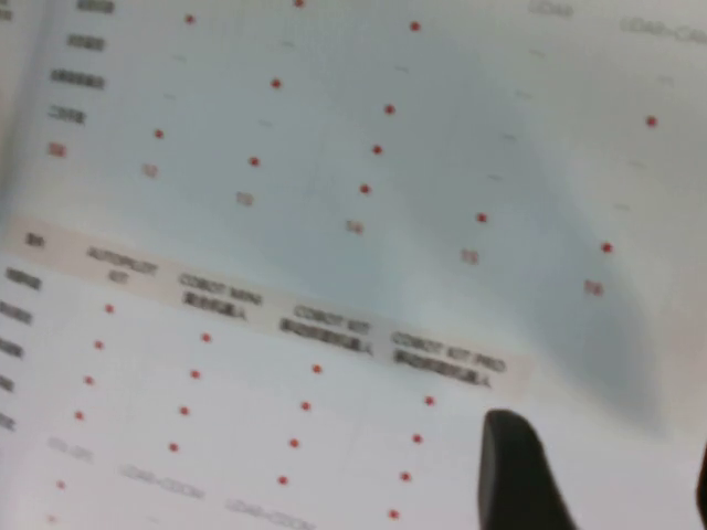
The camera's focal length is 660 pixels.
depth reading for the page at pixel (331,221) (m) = 0.16
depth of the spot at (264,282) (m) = 0.17
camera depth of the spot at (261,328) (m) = 0.17
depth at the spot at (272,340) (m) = 0.17
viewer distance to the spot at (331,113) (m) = 0.16
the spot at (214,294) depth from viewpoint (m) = 0.17
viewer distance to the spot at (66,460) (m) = 0.19
